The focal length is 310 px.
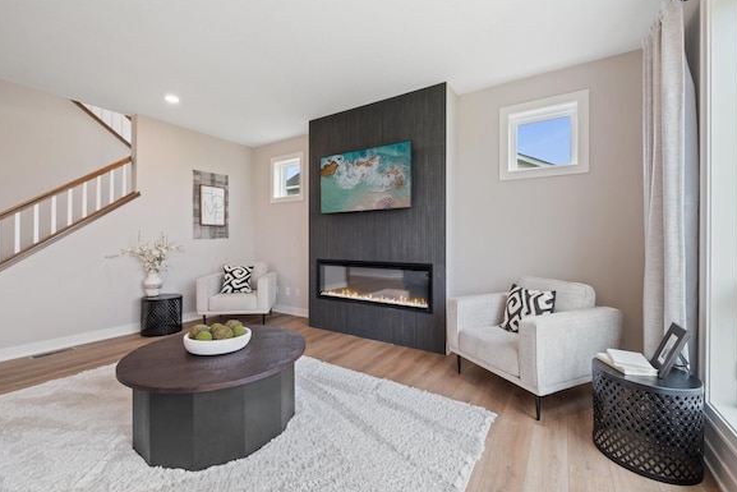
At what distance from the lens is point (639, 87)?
250 centimetres

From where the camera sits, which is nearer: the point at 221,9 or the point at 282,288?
the point at 221,9

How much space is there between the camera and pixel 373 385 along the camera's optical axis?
2330mm

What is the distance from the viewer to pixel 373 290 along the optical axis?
3606mm

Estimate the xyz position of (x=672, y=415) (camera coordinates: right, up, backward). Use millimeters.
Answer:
(1385, -774, -1451)

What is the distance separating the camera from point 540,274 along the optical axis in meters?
2.88

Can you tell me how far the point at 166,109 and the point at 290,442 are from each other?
381 cm

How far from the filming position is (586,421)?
1.94 meters

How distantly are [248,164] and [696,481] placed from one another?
554 cm

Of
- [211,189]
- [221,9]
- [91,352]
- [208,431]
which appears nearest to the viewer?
[208,431]

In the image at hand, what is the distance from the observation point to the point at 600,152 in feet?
8.64

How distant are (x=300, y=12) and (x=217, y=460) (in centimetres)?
268

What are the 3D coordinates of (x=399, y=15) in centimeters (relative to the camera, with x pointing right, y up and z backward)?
(20, 157, -210)

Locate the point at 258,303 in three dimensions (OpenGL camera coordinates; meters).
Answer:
(-1.39, -0.72, -3.89)

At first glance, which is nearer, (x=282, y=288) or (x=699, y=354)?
(x=699, y=354)

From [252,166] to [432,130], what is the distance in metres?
3.26

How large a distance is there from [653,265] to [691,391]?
0.72 metres

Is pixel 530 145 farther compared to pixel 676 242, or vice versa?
pixel 530 145

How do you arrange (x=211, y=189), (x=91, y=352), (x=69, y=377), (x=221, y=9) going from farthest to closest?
(x=211, y=189) → (x=91, y=352) → (x=69, y=377) → (x=221, y=9)

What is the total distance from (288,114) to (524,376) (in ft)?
11.8

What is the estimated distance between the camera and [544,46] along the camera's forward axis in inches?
97.2

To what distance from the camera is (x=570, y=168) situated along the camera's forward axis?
2743 millimetres

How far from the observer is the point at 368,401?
2.09 meters
